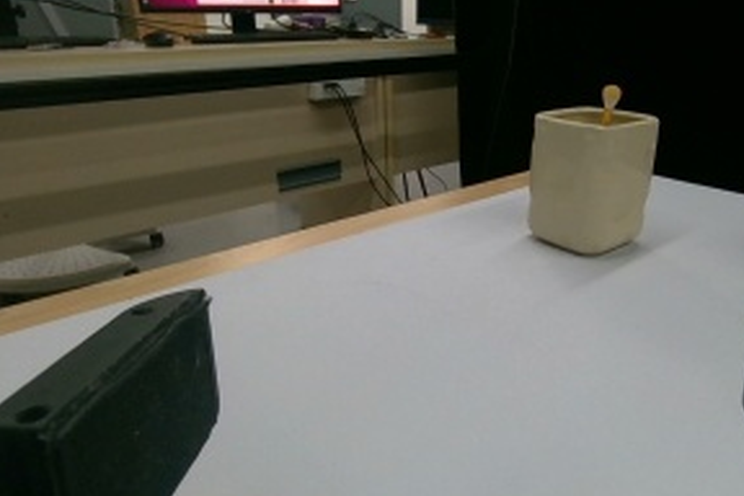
Estimate how far from the lens the cup at (x=590, y=166) is. about 43.0 cm
How wide must the gripper open to fit around the cup at (x=590, y=166)? about 9.4 cm
